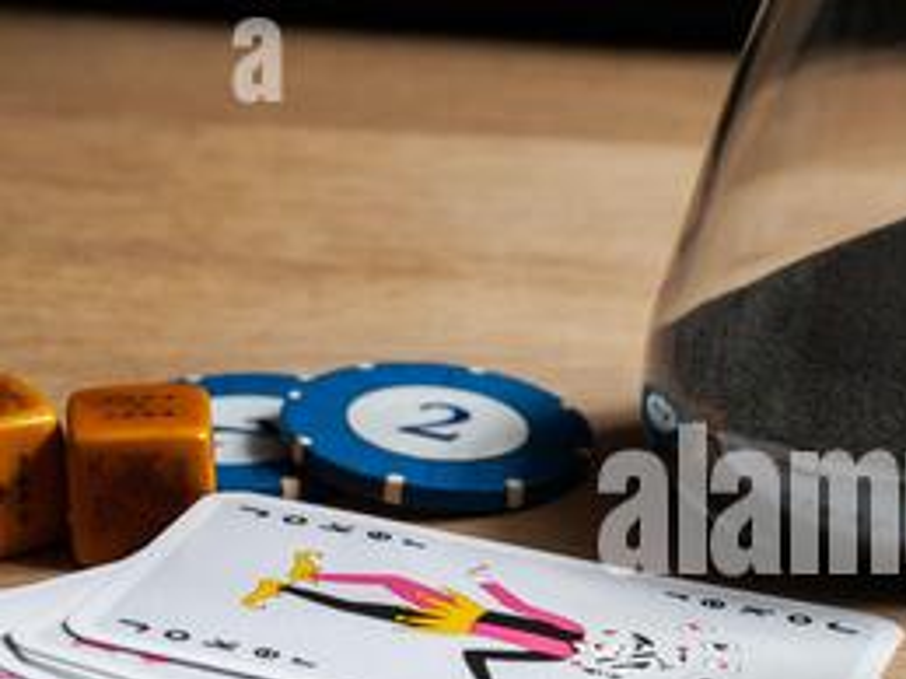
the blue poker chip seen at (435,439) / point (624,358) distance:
5.0 cm
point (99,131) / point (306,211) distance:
5.6 cm
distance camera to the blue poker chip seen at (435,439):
46.2 cm
